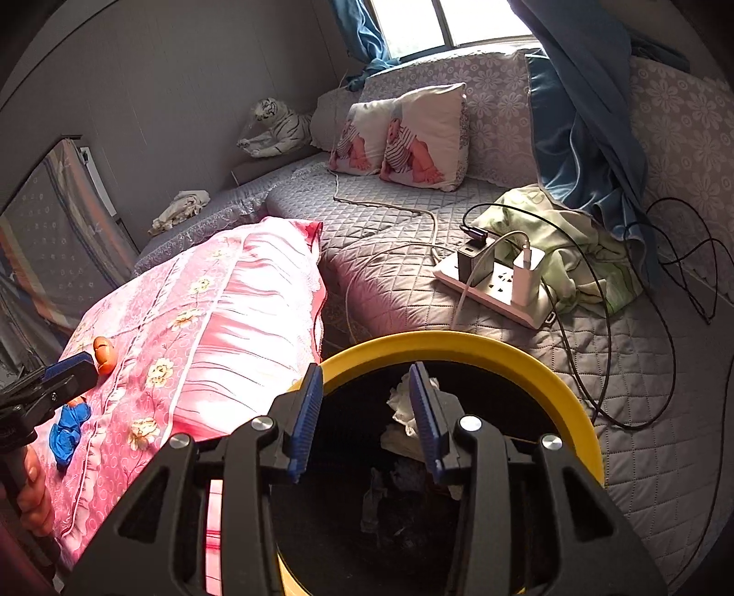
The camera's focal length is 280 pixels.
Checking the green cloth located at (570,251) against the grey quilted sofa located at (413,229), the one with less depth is the green cloth.
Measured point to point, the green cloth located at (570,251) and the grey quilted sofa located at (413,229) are 35.6 centimetres apart.
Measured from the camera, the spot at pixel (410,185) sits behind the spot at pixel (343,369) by 64.1 centimetres.
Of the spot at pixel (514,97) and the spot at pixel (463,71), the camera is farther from the spot at pixel (463,71).
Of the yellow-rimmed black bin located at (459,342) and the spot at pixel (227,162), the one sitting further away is the spot at pixel (227,162).
